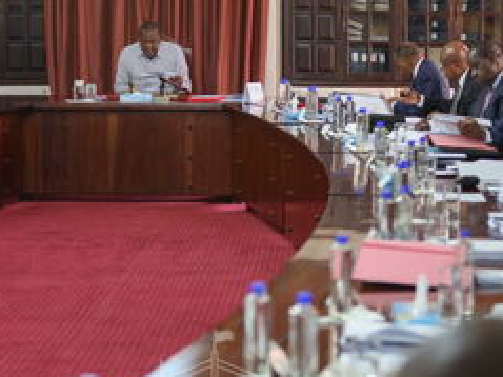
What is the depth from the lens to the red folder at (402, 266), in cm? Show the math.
Edge pixels: (357, 252), (464, 257)
True span parallel to the image plane ≈ 27.8 cm
Span in pixels = √((464 − 357)² + (257 − 252)²) = 107 px
Focal length ≈ 1600 px
Distance = focal length × true span ÷ span in pixels = 1600 × 27.8 ÷ 107 = 415.7 cm
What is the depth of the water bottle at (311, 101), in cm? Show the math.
Edge pixels: (312, 86), (312, 120)
True span parallel to the image plane ≈ 22.4 cm
Span in pixels = 120 − 86 = 34 px
Distance = focal length × true span ÷ span in pixels = 1600 × 22.4 ÷ 34 = 1054.1 cm
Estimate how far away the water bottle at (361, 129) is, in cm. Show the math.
Edge pixels: (363, 108), (361, 150)
True span parallel to the image plane ≈ 22.5 cm
Span in pixels = √((363 − 361)² + (150 − 108)²) = 42 px
Distance = focal length × true span ÷ span in pixels = 1600 × 22.5 ÷ 42 = 857.1 cm
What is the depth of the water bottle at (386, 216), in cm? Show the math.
Edge pixels: (386, 187), (386, 239)
True span parallel to the image plane ≈ 15.3 cm
Span in pixels = 239 − 187 = 52 px
Distance = focal length × true span ÷ span in pixels = 1600 × 15.3 ÷ 52 = 470.8 cm
